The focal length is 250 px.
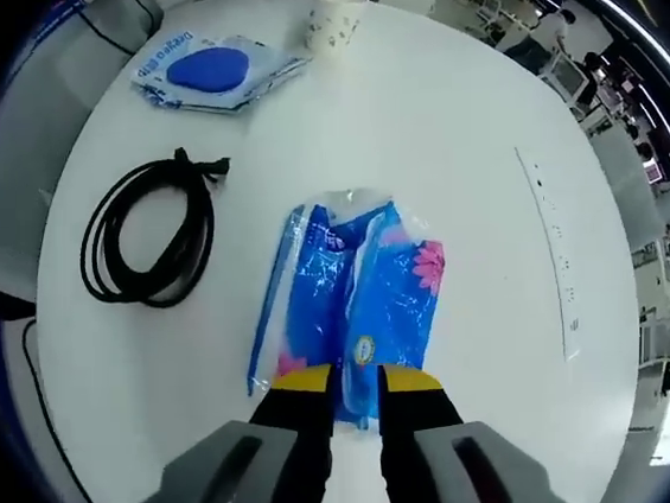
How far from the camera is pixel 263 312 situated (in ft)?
0.490

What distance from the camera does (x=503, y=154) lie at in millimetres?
249

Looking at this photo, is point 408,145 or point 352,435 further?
point 408,145

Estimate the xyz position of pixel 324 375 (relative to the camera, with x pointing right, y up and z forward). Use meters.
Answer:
(-0.005, -0.051, 0.095)

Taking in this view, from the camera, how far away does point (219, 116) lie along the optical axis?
0.614ft

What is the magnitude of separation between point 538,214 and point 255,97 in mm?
333

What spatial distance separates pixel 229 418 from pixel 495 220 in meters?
0.277

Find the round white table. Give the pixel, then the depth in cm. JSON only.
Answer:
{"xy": [469, 156], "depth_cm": 23.0}

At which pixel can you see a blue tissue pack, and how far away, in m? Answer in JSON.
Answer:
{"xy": [362, 287], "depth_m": 0.138}

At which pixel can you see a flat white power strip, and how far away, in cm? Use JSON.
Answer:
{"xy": [548, 244], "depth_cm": 22.3}

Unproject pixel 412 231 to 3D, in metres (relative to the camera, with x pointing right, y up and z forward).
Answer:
(0.059, 0.015, 0.186)

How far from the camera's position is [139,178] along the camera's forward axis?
14.1cm

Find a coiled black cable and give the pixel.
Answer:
[150,233]

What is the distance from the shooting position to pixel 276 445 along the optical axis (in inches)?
2.03

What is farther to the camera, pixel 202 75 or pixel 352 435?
pixel 202 75

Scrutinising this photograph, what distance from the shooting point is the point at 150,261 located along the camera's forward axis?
0.143 meters

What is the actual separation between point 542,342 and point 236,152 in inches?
13.42

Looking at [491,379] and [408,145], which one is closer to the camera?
[491,379]

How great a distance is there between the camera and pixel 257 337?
0.144 metres

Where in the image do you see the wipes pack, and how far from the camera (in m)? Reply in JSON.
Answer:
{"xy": [202, 68], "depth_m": 0.189}

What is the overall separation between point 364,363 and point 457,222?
0.143m

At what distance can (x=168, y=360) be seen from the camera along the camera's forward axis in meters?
0.127
